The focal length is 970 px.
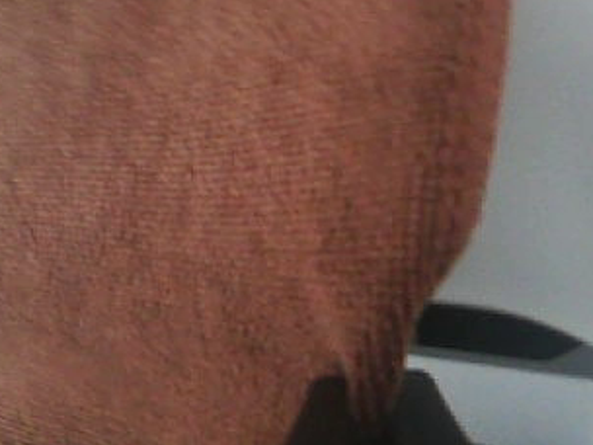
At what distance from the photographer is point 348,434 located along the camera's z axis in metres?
0.100

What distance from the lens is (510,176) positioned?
0.514 feet

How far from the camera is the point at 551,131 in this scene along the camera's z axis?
14.8cm

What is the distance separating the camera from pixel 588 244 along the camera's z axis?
153 mm

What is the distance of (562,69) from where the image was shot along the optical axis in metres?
0.143
